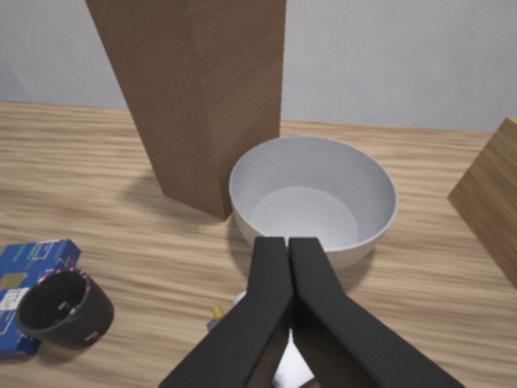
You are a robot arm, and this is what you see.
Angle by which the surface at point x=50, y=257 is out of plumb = 90 degrees
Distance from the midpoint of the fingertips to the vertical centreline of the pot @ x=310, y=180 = 13.0 cm
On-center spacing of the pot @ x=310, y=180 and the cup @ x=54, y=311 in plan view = 21.4 cm
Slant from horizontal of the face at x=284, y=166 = 77 degrees
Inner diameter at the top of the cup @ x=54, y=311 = 4.2 cm
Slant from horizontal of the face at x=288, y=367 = 0 degrees
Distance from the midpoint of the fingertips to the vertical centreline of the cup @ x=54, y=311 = 15.7 cm
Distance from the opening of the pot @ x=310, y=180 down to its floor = 6.3 cm
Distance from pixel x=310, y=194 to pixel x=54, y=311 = 26.4 cm
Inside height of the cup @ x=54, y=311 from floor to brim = 4.6 cm
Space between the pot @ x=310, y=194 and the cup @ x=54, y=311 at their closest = 11.8 cm
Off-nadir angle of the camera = 44 degrees
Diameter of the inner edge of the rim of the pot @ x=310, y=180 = 14.3 cm
